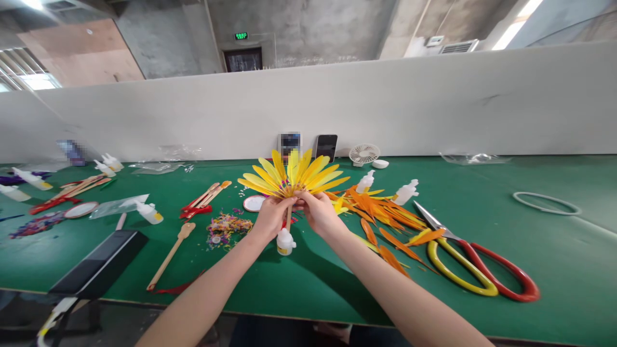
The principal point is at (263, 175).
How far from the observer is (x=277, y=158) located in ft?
0.885

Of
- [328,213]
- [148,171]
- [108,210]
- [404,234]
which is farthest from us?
[148,171]

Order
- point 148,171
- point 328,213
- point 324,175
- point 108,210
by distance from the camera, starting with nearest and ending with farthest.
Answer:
point 328,213 < point 324,175 < point 108,210 < point 148,171

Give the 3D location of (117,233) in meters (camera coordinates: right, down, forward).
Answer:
(-0.314, 0.167, 0.334)

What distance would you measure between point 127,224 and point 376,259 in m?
0.558

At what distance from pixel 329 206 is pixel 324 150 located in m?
0.435

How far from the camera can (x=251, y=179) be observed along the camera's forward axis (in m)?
0.270

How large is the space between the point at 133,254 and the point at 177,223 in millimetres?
107

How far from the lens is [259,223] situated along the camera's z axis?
265mm

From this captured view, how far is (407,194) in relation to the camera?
383mm

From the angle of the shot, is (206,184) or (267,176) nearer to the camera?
(267,176)

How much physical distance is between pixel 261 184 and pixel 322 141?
0.454m

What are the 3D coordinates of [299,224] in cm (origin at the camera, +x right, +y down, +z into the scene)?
(8.6, 15.2, 36.6)

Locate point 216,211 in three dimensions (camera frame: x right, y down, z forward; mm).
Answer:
(-128, 132, 427)

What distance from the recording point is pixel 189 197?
49.8 centimetres

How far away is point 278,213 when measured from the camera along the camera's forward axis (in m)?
0.265

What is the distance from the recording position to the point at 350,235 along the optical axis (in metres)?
0.234

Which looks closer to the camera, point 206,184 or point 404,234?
point 404,234

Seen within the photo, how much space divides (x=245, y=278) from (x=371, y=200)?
0.371 m

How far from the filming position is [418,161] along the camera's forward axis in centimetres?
61.5

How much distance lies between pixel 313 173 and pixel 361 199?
0.235 metres

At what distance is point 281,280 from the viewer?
0.260 m

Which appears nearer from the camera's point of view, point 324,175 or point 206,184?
point 324,175
